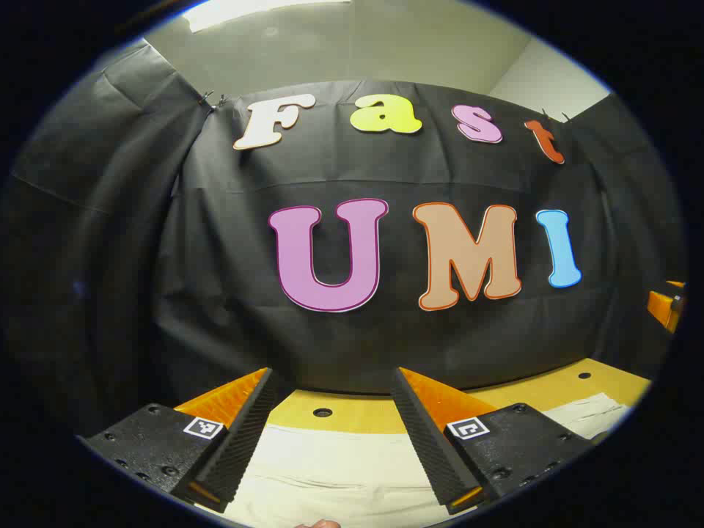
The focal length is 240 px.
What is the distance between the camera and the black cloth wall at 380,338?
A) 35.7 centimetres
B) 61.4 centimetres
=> B
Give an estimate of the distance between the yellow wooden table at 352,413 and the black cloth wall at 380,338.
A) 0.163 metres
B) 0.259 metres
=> B
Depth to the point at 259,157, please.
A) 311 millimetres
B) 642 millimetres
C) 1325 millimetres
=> B
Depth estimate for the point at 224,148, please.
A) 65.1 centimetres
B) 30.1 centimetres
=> A
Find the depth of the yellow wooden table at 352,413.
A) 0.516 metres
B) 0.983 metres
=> A
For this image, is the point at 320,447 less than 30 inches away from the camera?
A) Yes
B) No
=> A
